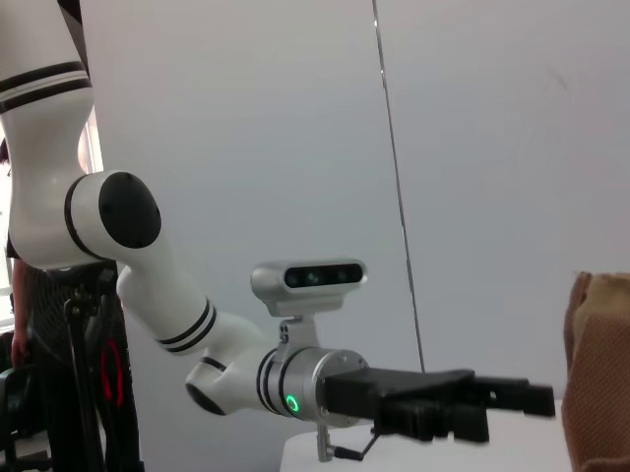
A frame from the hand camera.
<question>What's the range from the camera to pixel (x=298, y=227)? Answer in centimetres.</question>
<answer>86.4 centimetres</answer>
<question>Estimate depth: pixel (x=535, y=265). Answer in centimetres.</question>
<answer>83.3 centimetres</answer>
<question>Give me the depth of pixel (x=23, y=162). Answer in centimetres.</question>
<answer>47.3 centimetres</answer>
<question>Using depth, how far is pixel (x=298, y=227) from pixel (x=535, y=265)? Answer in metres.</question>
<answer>0.337 metres</answer>
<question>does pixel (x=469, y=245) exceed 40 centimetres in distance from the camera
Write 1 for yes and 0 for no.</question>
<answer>1</answer>
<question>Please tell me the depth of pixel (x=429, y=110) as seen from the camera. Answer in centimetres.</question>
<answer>83.2 centimetres</answer>
